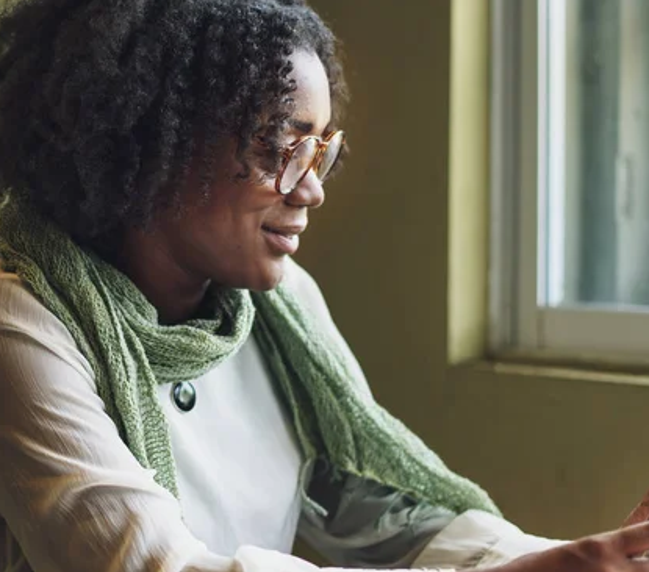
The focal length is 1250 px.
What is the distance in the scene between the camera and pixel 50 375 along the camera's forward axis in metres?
1.18

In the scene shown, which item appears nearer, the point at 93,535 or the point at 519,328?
the point at 93,535

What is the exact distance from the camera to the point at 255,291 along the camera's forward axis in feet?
5.02

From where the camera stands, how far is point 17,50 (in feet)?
4.68

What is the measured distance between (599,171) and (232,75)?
749 mm

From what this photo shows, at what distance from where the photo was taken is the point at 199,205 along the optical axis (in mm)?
1382

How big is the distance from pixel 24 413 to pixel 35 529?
0.35 feet

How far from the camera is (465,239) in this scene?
193 cm

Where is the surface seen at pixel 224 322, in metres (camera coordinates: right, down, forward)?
(-0.12, 0.04, 1.49)

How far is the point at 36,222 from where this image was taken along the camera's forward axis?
136 cm

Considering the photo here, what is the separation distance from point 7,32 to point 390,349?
84cm

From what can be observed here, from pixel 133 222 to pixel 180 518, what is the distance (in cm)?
40

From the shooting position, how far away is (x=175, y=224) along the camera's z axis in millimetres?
1407

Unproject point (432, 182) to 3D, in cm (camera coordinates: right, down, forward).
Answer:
(17, -16, 195)

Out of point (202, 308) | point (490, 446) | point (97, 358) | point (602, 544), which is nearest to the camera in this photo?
point (602, 544)

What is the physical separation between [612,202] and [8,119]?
3.00 ft

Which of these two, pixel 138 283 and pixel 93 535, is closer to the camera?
pixel 93 535

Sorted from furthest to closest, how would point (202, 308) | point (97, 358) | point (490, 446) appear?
point (490, 446) → point (202, 308) → point (97, 358)

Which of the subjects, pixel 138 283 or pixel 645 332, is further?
pixel 645 332

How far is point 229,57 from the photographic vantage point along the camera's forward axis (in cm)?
136

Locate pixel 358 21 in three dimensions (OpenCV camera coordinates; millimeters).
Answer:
(58, -442, 2093)

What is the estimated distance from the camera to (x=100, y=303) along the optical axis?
1289 mm

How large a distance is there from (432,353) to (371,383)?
16 centimetres
